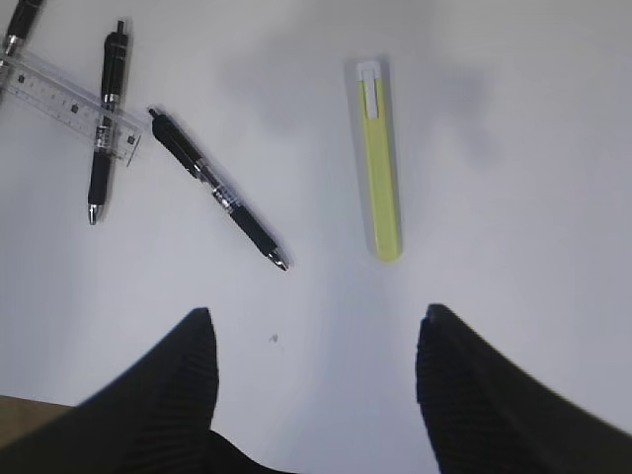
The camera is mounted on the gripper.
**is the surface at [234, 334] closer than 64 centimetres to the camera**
Yes

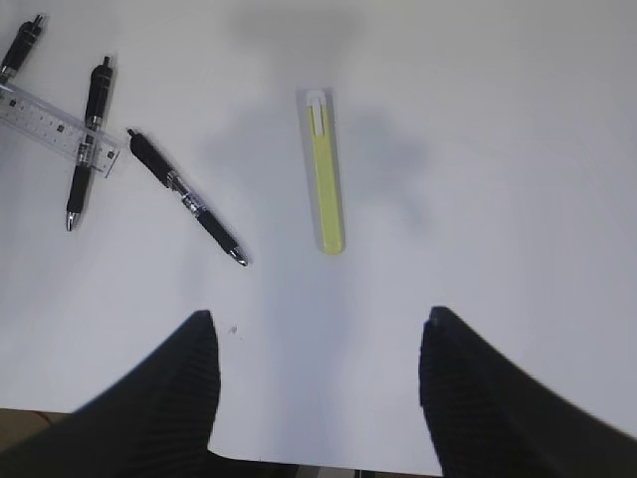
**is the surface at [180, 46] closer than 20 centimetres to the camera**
No

